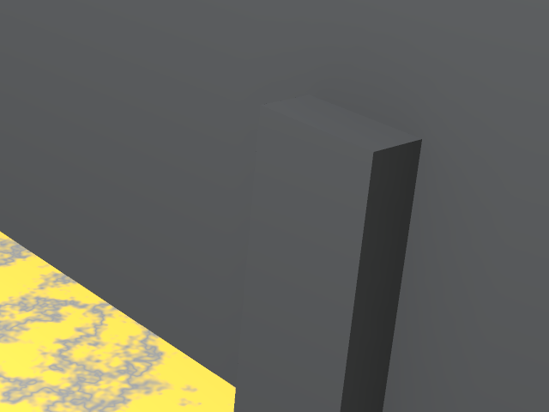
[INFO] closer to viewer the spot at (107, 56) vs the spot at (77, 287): spot at (107, 56)
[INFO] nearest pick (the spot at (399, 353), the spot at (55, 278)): spot at (399, 353)
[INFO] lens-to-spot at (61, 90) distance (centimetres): 55.6
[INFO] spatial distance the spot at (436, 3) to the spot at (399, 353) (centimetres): 13.0
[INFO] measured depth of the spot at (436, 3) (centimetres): 38.1
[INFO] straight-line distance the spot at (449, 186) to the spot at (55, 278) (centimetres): 54.4
